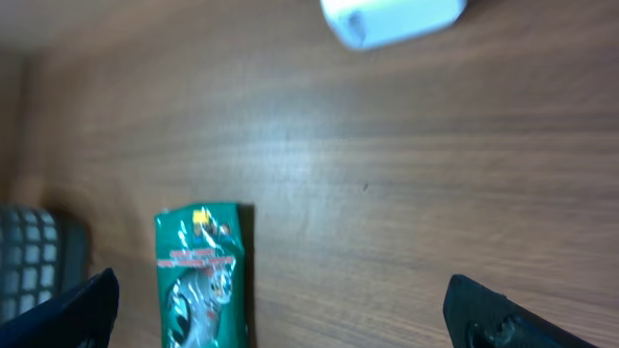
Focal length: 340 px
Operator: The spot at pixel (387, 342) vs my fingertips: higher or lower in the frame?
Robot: lower
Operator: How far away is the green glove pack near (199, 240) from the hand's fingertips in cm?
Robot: 27.6
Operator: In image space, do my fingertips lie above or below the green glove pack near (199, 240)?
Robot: below
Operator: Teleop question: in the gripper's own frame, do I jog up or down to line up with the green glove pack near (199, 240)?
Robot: down
